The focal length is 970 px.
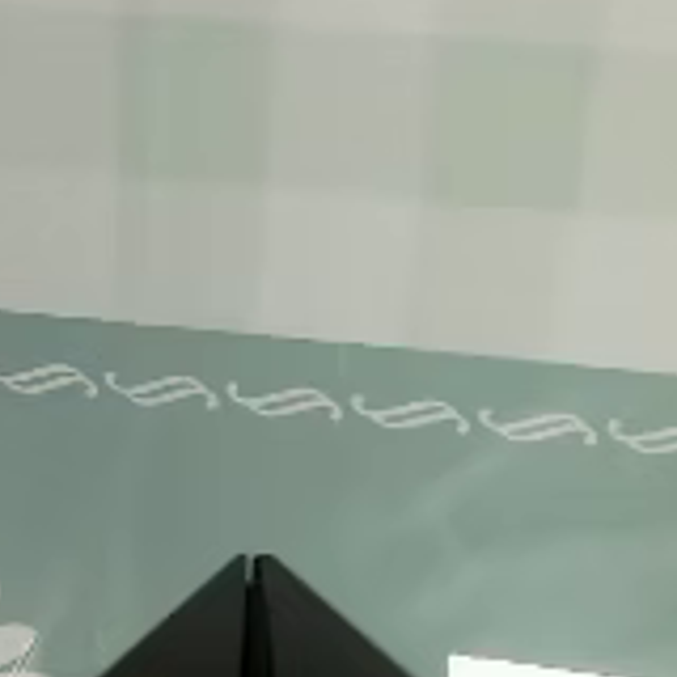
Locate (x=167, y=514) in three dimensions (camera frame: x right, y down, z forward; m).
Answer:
(-0.054, 0.055, 0.298)

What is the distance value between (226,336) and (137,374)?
0.097 ft

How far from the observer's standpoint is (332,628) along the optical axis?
0.153 metres

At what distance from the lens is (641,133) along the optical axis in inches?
10.70

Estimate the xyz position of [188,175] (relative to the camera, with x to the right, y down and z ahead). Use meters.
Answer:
(-0.043, -0.046, 0.275)

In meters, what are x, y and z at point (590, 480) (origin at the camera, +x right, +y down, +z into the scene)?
(0.075, 0.042, 0.296)

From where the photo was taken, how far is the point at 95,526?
300 mm

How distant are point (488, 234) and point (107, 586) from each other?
0.162 meters

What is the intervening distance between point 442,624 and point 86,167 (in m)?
0.178

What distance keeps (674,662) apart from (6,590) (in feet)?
0.706

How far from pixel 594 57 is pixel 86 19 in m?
0.135

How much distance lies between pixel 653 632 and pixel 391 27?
199 millimetres

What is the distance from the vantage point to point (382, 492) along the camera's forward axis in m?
0.296

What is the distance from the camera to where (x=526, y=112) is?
0.270 meters

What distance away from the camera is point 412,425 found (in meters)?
0.291

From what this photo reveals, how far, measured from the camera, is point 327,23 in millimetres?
264

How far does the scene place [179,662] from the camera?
0.447 feet

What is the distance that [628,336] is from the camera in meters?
0.287
